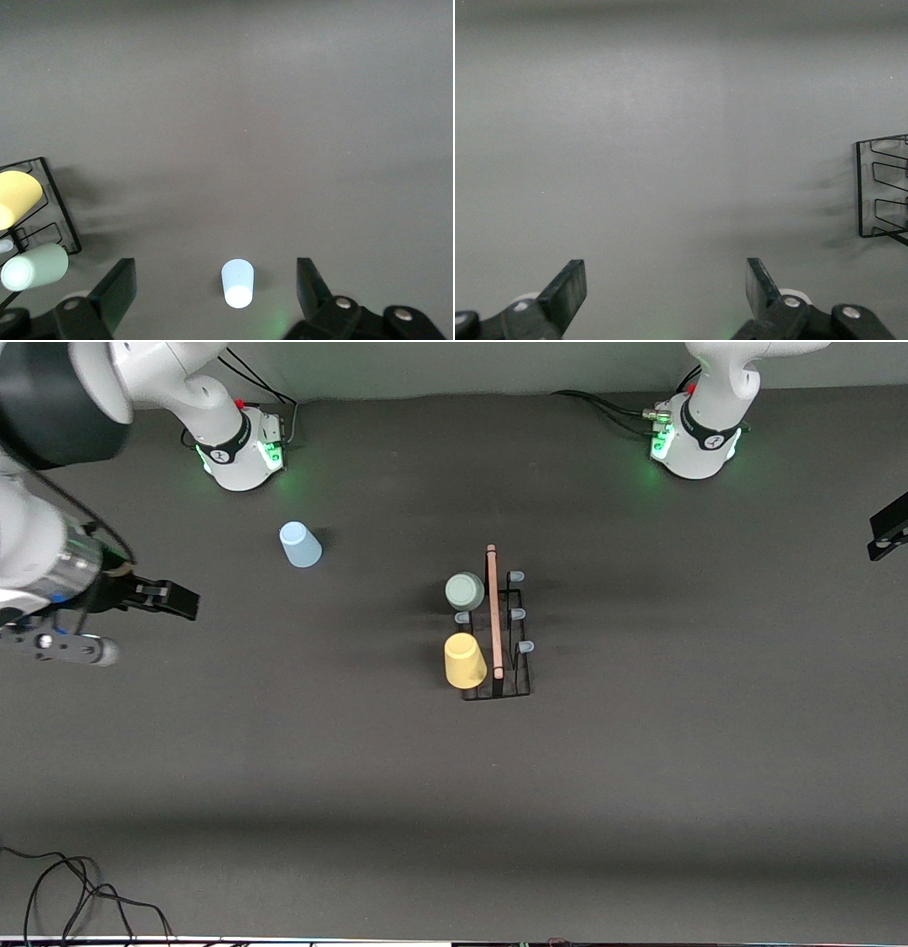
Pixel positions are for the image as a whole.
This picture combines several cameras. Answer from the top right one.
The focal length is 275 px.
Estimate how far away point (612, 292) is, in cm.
67.7
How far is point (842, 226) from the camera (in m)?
0.64
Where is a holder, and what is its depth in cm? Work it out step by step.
Location: (880, 188)
Endpoints: (881, 137), (881, 236)
Size in the image = 236 − 137 = 99 px
Real size ≈ 23.0 cm
Distance = focal length × real size / size in the image = 275 × 23.0 / 99 = 63.9 cm
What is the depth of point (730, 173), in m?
0.63
